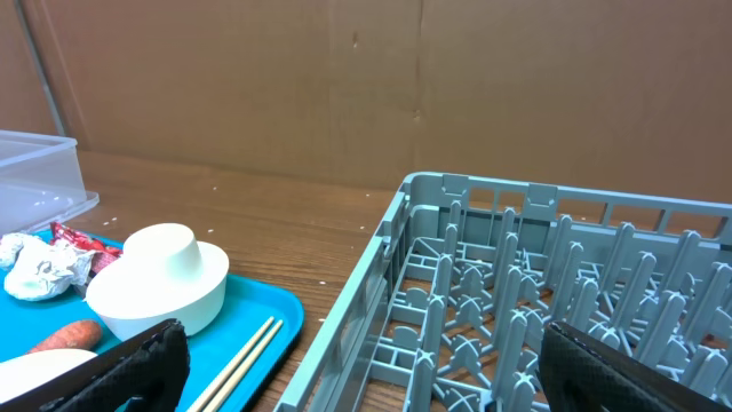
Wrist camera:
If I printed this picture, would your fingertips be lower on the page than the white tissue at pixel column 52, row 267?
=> Yes
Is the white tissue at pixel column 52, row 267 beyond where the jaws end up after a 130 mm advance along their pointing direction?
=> Yes
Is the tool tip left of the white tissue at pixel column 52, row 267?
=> No
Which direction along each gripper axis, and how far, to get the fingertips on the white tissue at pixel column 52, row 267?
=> Left by 315 mm, down by 140 mm, forward by 236 mm
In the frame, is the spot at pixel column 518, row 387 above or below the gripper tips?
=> Below
